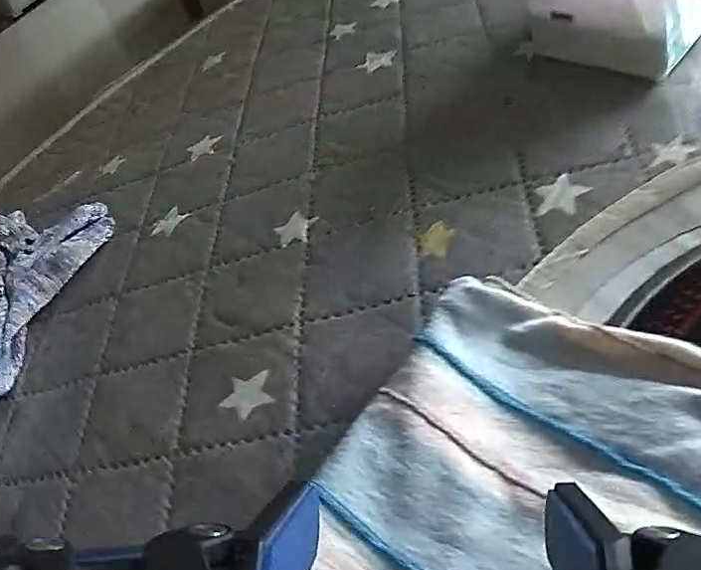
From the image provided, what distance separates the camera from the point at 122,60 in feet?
8.93

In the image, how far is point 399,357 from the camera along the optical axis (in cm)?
29.5

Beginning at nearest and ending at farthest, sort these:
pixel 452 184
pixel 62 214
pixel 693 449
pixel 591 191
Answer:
pixel 693 449, pixel 591 191, pixel 452 184, pixel 62 214

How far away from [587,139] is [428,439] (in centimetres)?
19.1

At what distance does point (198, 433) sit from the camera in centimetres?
30.2

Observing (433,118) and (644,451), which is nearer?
(644,451)

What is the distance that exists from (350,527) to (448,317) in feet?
0.29

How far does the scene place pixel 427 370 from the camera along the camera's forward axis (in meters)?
0.26

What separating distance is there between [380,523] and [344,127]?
0.26 metres

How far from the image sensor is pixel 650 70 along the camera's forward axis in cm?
36.1

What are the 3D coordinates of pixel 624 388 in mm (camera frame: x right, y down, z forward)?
(90, 34, 230)

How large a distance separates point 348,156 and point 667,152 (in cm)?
17.0

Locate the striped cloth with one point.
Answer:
[581,476]

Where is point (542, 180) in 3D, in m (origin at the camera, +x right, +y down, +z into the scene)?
(0.090, -0.050, 0.341)

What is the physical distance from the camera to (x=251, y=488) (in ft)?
0.90

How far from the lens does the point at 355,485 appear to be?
23.5 cm

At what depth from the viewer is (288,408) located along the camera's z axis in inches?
11.62

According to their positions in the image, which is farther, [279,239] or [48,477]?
[279,239]
